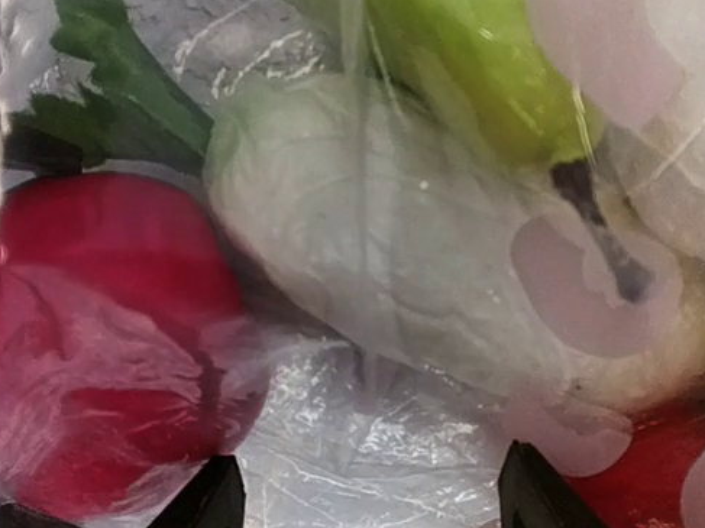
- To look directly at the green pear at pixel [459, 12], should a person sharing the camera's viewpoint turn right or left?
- right
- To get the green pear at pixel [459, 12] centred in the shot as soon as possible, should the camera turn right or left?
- right
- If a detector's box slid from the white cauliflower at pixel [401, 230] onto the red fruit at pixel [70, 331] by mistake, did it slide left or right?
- left
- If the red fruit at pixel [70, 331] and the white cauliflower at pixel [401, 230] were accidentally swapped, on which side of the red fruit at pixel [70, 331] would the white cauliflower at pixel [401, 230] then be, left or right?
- left
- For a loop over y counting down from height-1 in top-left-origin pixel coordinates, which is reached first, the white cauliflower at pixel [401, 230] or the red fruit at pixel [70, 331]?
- the red fruit
